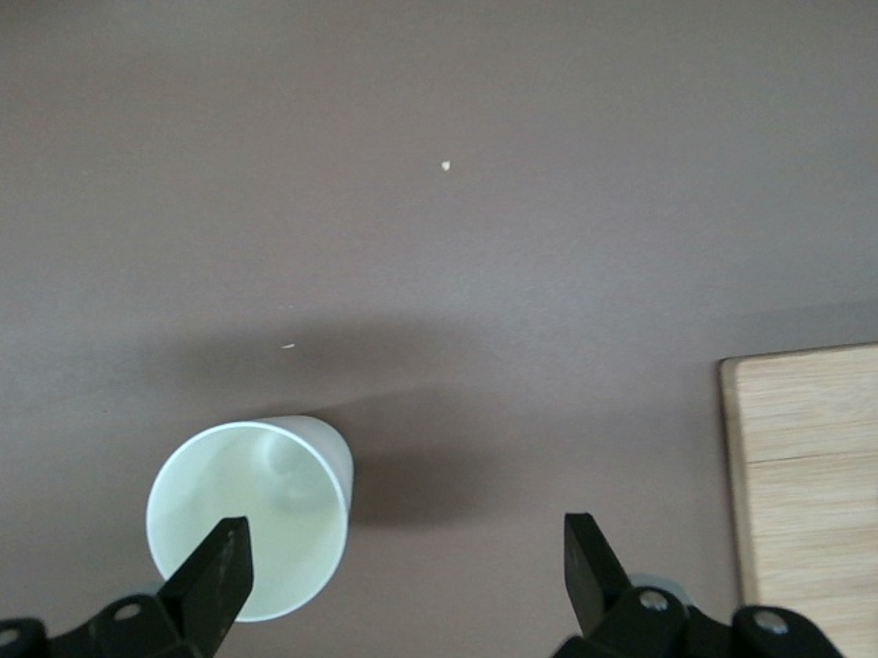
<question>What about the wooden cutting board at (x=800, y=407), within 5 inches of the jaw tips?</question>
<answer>No.</answer>
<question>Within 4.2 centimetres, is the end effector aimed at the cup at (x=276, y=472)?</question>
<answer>No.</answer>
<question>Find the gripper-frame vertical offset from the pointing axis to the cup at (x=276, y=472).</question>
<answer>28 millimetres down.</answer>
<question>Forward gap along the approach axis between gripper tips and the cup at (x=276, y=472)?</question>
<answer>114 millimetres forward.</answer>
